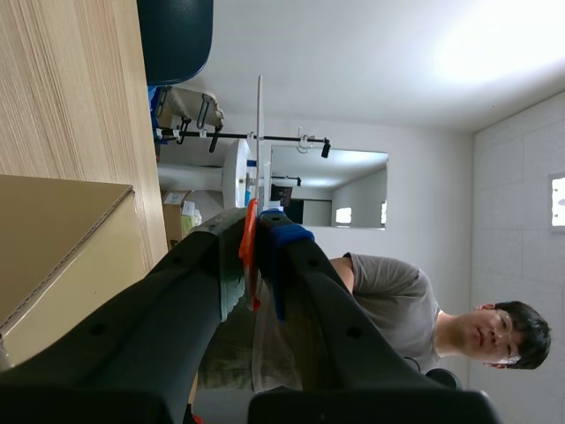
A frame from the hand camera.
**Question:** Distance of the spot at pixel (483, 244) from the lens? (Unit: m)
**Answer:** 2.18 m

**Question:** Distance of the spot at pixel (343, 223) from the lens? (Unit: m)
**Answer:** 2.50 m

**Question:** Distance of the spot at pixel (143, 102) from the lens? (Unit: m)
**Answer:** 0.45 m

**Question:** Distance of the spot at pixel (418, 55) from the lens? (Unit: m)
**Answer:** 1.48 m

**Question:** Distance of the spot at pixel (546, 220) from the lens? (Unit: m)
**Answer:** 1.71 m

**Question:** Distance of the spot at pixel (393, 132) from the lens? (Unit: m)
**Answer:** 2.32 m

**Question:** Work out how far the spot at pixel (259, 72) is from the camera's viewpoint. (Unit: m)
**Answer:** 1.73 m

